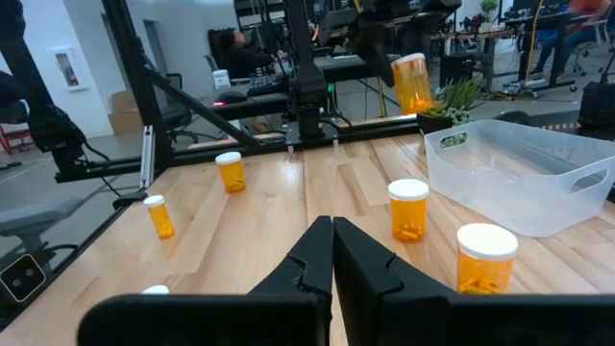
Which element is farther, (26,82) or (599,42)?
(599,42)

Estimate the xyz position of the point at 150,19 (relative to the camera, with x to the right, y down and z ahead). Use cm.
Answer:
(-231.5, -231.5, 464.6)

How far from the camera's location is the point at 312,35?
2.238 feet

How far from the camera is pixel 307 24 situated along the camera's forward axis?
0.652 m

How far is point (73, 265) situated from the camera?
0.414 m

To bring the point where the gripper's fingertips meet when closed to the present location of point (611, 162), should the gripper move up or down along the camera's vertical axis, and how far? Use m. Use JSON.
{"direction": "up", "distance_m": 0.031}

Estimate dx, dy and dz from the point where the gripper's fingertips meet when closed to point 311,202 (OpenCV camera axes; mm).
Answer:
(0, 26, 383)

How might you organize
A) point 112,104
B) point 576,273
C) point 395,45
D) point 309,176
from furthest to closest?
point 112,104 > point 309,176 > point 395,45 > point 576,273

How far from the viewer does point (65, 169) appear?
29.07 inches

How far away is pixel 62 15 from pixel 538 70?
19.900 feet

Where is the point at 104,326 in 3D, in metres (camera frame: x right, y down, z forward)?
(-0.023, 0.018, 0.036)

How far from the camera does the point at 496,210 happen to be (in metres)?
0.372

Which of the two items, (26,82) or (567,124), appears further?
(567,124)

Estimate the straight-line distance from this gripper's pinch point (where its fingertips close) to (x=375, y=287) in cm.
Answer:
4.7

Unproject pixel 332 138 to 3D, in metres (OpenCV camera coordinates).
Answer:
(0.064, -0.083, 0.735)

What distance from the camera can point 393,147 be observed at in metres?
0.671

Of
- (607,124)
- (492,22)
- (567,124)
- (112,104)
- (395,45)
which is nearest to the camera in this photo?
(395,45)

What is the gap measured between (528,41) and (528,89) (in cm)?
53.0

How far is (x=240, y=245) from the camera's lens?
40.5 cm

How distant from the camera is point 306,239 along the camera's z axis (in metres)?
0.086

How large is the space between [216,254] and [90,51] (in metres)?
5.261

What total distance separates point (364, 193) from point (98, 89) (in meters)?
5.173

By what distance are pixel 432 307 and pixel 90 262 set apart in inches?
19.42

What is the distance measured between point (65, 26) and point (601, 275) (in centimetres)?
558.7

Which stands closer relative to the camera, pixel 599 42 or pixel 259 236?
pixel 259 236

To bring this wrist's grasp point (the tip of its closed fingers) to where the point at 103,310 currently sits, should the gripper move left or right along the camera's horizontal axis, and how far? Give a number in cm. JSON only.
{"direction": "left", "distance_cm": 3.3}

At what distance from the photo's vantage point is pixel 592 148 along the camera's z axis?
36.2 cm
